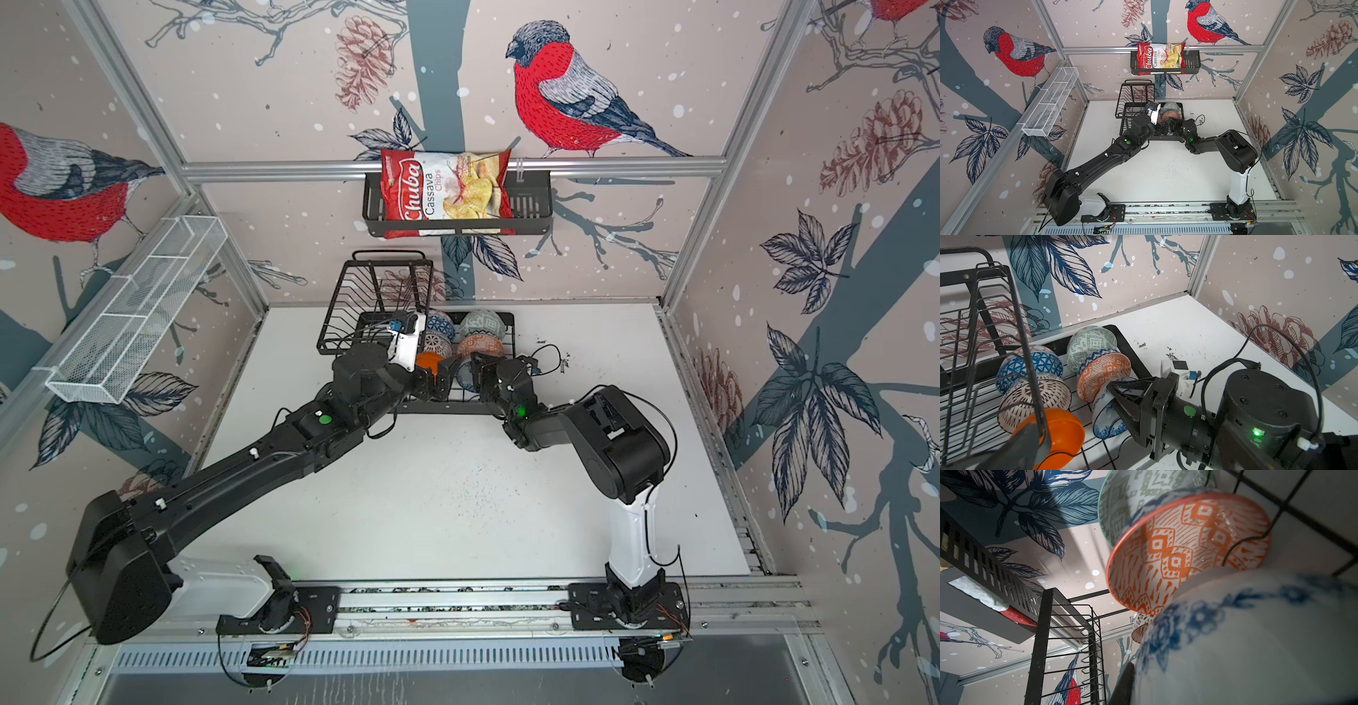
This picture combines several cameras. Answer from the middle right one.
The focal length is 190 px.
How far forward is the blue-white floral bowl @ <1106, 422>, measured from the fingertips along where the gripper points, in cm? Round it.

Approximately 14 centimeters

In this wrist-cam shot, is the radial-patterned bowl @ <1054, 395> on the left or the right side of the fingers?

Left

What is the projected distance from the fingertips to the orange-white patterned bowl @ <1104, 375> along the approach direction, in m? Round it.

Approximately 0.21 meters

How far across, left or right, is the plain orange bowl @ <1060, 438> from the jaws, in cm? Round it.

Left 10 centimeters

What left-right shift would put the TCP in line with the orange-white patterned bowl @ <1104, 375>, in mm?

Left 39 millimeters

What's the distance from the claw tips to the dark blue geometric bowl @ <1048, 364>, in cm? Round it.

Approximately 29 centimeters

